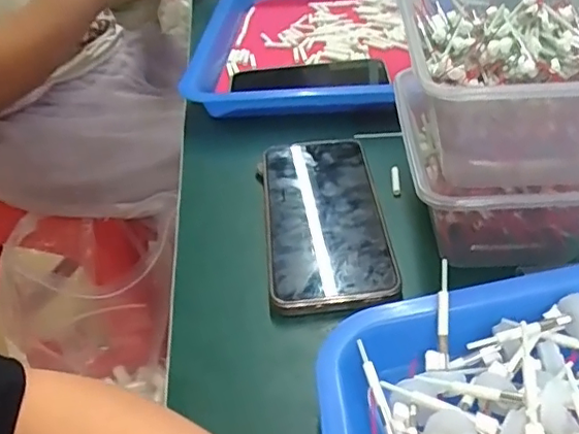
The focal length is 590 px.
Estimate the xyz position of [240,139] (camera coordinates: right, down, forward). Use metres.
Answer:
(-0.041, -0.065, 0.505)

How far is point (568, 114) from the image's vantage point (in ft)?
1.07

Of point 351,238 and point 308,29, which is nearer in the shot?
point 351,238

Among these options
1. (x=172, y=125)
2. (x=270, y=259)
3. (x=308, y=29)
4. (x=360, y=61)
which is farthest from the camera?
(x=172, y=125)

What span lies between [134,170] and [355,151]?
1.537 feet

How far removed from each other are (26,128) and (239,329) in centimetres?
57.2

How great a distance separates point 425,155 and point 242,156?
16.8 centimetres

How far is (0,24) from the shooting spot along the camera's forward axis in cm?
70.3

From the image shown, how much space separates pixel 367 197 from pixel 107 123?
1.701 ft

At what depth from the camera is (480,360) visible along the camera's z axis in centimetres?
28.1

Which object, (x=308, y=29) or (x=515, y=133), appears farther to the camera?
(x=308, y=29)

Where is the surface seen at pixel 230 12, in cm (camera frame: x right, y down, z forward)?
(-6.9, -24.2, 71.3)

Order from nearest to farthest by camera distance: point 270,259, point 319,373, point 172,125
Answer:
1. point 319,373
2. point 270,259
3. point 172,125

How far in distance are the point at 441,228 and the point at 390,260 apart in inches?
1.68

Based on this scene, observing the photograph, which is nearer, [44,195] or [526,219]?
[526,219]

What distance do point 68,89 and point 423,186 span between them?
2.073 feet

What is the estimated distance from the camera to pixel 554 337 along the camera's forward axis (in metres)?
0.27

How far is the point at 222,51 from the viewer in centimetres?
65.4

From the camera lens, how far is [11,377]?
0.26 meters

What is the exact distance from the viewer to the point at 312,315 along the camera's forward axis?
338 mm

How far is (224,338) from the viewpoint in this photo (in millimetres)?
337

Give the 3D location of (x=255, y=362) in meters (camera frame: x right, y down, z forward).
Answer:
(-0.019, 0.080, 0.325)

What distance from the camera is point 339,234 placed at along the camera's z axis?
38.0 centimetres
